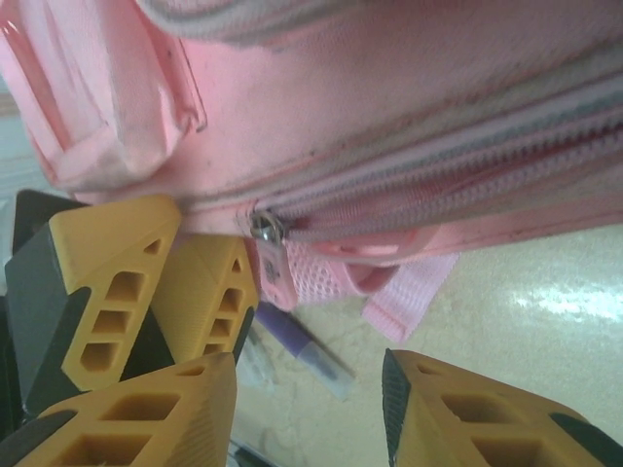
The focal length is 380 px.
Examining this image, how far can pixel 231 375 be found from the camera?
8.8 cm

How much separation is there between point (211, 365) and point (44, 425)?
0.030 meters

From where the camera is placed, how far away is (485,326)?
0.494 ft

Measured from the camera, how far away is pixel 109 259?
0.329ft

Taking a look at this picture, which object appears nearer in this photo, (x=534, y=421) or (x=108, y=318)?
(x=534, y=421)

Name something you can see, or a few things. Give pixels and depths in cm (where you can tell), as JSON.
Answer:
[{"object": "zip", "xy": [467, 175]}, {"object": "purple pen", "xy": [307, 351], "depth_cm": 23.8}]

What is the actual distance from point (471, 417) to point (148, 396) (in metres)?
0.062

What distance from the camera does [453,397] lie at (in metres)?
0.071

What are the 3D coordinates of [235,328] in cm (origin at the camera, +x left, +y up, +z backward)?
(2.8, -3.4, -13.5)

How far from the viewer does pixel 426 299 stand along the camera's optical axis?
0.167 m

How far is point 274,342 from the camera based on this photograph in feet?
0.931

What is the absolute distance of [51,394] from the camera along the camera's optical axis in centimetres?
9.9

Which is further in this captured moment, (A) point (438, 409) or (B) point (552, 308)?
(B) point (552, 308)

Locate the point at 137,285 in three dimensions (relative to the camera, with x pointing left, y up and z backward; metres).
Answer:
(0.050, -0.015, -0.107)

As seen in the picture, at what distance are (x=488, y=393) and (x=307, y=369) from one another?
20.7cm

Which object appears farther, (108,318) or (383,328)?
(383,328)

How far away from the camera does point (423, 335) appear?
175 mm

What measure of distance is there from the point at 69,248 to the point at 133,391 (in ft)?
0.161
